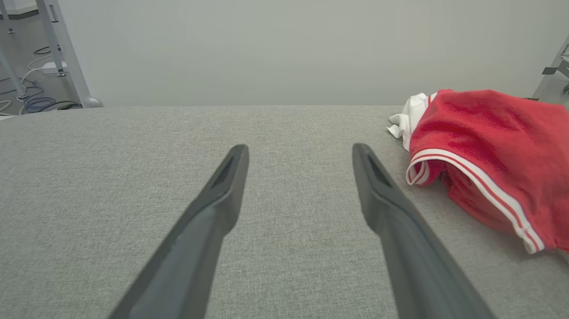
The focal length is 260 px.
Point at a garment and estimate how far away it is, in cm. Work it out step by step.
Position in the image: (493, 141)
Opposite edges: (489, 226), (516, 97)
Size in the image = sqrt((516 - 489)**2 + (226 - 97)**2) = 132 px
Physical size ~ 11.7 cm
Distance from the camera = focal length * physical size / size in the image = 260 * 11.7 / 132 = 23.0 cm
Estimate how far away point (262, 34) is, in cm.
57.6
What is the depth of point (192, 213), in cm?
7.2
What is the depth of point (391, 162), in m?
0.301
